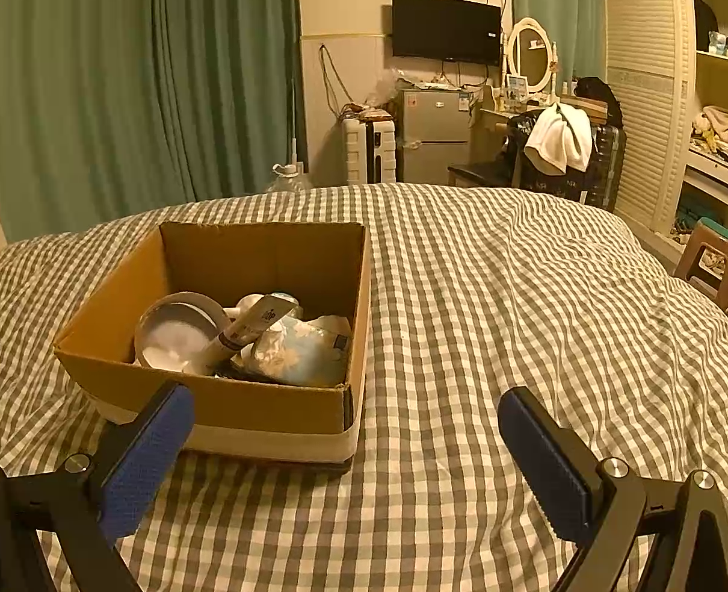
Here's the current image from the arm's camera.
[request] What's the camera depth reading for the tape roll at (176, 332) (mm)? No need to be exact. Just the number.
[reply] 287
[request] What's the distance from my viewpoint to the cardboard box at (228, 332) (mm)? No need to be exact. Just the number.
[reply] 260
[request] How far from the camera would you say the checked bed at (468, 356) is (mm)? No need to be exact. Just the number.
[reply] 352
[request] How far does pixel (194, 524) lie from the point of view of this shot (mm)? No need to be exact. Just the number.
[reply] 216
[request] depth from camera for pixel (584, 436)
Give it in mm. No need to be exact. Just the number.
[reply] 272
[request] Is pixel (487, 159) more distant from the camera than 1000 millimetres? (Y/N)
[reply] Y
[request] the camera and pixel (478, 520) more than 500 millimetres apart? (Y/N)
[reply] N
